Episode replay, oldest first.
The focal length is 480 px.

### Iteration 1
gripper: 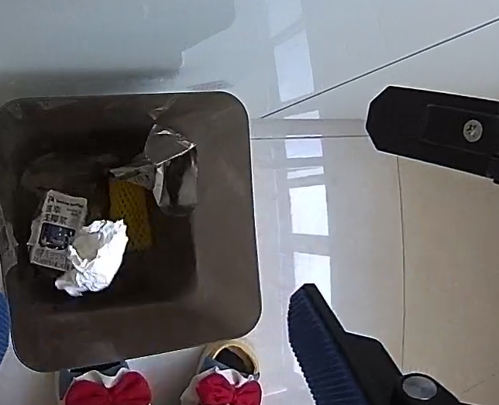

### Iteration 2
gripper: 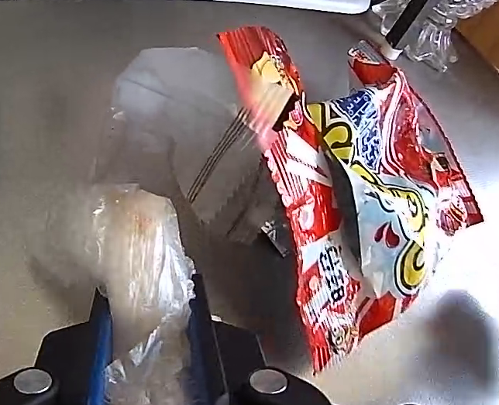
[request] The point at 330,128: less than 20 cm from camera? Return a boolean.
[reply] True
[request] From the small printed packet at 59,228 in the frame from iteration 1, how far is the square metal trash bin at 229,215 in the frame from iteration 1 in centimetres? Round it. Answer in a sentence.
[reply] The estimated distance from the square metal trash bin at 229,215 in the frame from iteration 1 to the small printed packet at 59,228 in the frame from iteration 1 is 20 cm.
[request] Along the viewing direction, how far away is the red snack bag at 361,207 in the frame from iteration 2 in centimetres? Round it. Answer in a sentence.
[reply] From the lens, the red snack bag at 361,207 in the frame from iteration 2 is about 14 cm away.
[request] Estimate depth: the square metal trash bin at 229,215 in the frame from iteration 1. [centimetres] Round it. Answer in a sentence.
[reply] The distance between the lens and the square metal trash bin at 229,215 in the frame from iteration 1 is 40 cm.
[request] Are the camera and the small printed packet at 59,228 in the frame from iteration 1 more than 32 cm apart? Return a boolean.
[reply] True
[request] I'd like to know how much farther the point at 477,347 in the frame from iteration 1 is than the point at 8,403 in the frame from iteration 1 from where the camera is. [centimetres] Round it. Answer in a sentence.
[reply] The offset in depth of the point at 477,347 in the frame from iteration 1 relative to the point at 8,403 in the frame from iteration 1 is 41 cm.
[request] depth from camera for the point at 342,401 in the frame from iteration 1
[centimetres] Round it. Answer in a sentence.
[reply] The point at 342,401 in the frame from iteration 1 sits 9 cm from the camera.
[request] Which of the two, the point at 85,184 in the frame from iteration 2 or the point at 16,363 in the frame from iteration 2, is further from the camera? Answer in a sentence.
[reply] Of the point at 85,184 in the frame from iteration 2 and the point at 16,363 in the frame from iteration 2, the one with the larger depth is the point at 85,184 in the frame from iteration 2.
